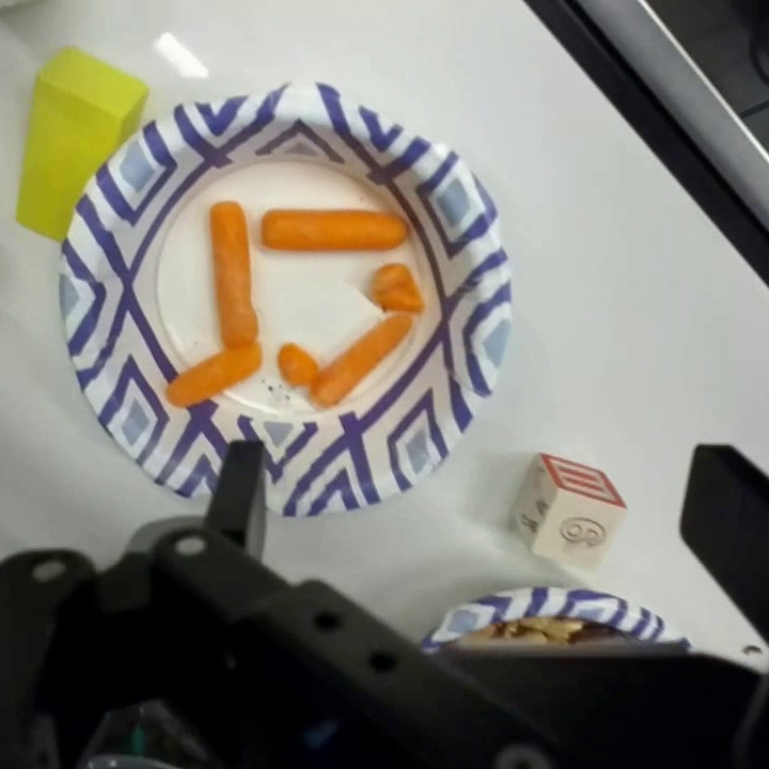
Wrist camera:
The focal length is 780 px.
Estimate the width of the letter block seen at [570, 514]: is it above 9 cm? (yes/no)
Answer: No
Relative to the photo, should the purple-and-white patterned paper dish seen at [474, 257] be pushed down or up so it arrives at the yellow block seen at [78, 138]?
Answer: up
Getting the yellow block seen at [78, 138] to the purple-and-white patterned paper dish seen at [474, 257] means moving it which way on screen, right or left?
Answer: right
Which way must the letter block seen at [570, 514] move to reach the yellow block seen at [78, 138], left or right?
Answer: left
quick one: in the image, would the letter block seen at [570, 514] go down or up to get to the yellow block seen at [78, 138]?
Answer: up
